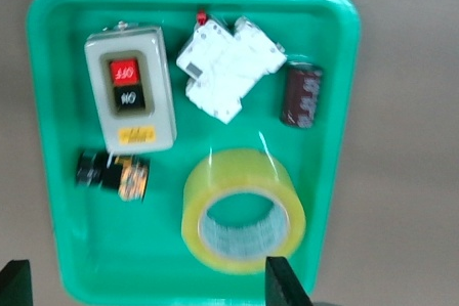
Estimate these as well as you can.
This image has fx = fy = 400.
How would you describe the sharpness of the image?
Somewhat soft and low in detail.
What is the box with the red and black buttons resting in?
The box is resting in a green tray.
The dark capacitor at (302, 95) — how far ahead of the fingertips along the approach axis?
around 0.169 metres
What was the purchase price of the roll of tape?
The photo cannot show its price.
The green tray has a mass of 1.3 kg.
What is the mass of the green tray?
The green tray has a mass of 1.3 kg.
